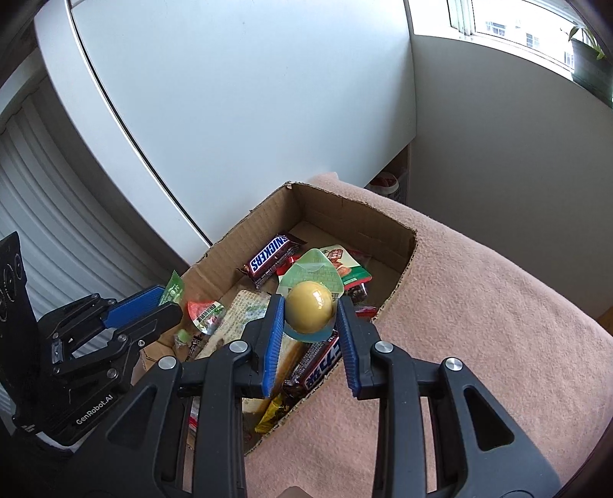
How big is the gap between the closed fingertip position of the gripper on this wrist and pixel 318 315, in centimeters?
2.1

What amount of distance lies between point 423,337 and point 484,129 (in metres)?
0.545

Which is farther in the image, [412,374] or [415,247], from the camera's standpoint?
[415,247]

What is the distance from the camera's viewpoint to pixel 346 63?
30.5cm

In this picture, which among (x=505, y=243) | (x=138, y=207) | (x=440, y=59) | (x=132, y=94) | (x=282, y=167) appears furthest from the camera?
(x=505, y=243)

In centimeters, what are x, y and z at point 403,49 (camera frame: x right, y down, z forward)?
(22.2, -44.6, 37.8)

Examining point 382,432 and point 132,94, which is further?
point 132,94

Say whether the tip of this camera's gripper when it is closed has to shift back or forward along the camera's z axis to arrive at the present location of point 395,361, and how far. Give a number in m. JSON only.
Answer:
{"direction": "back", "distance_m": 0.062}

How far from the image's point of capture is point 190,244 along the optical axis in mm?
267

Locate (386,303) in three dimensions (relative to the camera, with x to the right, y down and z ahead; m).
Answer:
(0.055, 0.043, 0.153)

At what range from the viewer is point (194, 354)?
0.691 feet

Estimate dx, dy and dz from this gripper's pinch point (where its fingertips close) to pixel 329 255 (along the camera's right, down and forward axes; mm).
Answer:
(19, -24, 87)

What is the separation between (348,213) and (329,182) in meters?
0.126

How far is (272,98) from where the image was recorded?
25.9 centimetres

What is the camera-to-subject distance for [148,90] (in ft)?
0.502

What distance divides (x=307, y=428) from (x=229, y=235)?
0.204 meters

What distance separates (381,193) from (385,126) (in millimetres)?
235

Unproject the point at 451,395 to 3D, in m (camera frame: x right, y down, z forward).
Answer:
(0.043, 0.046, 0.049)

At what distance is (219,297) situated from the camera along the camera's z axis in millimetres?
259

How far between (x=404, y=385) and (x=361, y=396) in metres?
0.015

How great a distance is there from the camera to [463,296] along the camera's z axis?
192 millimetres

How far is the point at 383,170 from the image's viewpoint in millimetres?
709

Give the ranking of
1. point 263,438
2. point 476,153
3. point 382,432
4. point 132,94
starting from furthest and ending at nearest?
point 476,153 → point 132,94 → point 263,438 → point 382,432

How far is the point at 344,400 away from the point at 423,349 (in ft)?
0.270

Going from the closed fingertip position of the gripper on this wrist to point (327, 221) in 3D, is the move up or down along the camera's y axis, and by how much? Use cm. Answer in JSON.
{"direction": "up", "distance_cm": 5.9}

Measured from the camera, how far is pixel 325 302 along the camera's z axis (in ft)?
0.364

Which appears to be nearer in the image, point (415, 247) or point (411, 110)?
point (415, 247)
